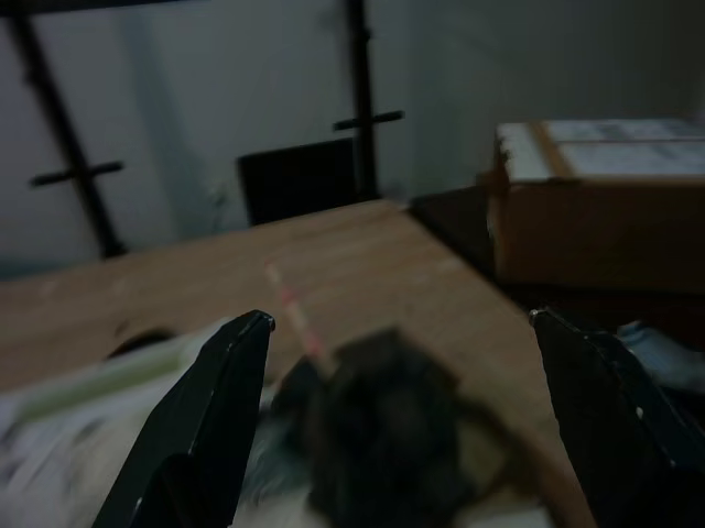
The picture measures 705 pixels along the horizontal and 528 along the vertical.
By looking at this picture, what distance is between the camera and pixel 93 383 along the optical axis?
32.5 cm

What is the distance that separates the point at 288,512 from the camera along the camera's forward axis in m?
0.220

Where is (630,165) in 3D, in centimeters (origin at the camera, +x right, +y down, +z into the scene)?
(26.9, -9.7, 44.2)

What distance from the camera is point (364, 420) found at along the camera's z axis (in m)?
0.233

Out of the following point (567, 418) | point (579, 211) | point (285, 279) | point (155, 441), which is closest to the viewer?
point (155, 441)

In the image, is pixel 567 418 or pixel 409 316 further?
pixel 409 316

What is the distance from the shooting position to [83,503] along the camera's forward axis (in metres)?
0.220

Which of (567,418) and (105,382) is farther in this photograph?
(105,382)

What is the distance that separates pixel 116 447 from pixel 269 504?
0.096 m

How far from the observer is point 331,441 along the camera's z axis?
0.233 metres

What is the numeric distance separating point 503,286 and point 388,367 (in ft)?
0.981

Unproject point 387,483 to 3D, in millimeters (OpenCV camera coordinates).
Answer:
(14, 110, 222)

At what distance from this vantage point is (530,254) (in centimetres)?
46.4

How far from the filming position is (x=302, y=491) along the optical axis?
0.230 meters

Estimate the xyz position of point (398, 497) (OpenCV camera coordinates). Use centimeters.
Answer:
(1.9, 11.6, 22.1)

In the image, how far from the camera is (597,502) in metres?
0.078

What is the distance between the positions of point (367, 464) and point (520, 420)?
93 mm

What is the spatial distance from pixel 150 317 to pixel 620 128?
0.595m

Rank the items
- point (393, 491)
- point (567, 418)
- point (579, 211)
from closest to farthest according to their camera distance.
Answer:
1. point (567, 418)
2. point (393, 491)
3. point (579, 211)

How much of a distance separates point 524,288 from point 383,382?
0.309m

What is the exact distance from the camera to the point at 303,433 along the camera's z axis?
248 millimetres

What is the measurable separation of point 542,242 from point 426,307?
0.136m

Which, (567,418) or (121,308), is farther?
(121,308)
